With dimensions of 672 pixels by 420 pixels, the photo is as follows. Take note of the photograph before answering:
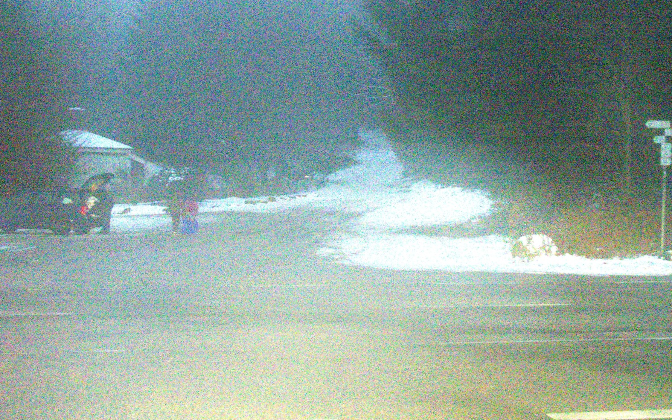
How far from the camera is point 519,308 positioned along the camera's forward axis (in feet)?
51.6

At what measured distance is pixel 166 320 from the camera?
13872 millimetres

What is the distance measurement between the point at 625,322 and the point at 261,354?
458cm

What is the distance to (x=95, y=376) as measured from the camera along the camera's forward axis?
10.1 metres

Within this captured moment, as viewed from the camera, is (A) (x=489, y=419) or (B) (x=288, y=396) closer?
(A) (x=489, y=419)

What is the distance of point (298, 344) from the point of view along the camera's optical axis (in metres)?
12.1

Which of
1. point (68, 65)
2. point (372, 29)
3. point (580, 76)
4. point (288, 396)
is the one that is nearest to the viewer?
point (288, 396)

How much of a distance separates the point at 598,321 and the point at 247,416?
6846mm

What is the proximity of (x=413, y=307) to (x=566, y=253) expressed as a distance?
12.3 metres

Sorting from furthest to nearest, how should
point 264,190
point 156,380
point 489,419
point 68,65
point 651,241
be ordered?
point 264,190 → point 68,65 → point 651,241 → point 156,380 → point 489,419

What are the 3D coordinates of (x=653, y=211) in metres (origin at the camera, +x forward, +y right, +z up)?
(27.16, 6.67, -0.03)

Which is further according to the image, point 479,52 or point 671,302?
point 479,52

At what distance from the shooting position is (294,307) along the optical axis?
15.3 metres

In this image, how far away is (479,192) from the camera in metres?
40.9

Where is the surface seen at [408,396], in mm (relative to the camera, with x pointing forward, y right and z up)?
(9176, 513, -1317)

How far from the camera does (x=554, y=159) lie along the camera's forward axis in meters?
40.8

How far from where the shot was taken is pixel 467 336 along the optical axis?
12.5 meters

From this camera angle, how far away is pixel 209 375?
10044 millimetres

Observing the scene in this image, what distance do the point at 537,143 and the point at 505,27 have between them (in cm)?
567

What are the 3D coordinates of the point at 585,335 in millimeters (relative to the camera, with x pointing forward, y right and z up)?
(12626, 2434, -1217)

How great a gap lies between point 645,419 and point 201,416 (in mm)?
2924

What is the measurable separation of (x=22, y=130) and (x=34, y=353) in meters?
36.0
